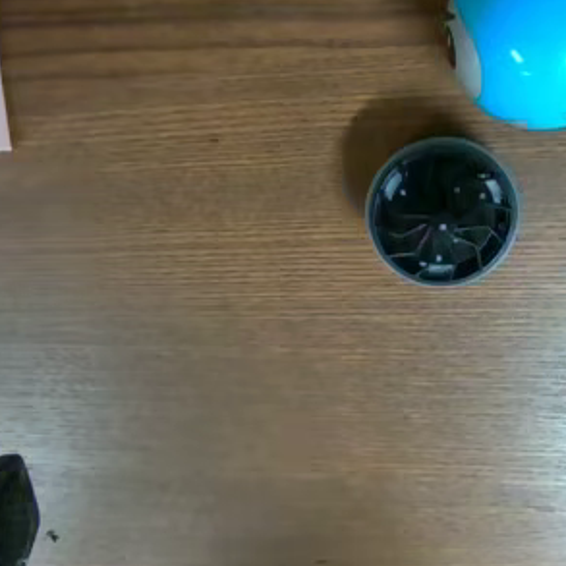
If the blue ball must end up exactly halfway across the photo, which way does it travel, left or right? Left
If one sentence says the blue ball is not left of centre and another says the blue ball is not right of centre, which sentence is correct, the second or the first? The first
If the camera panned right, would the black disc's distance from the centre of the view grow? No
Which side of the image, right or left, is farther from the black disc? Left
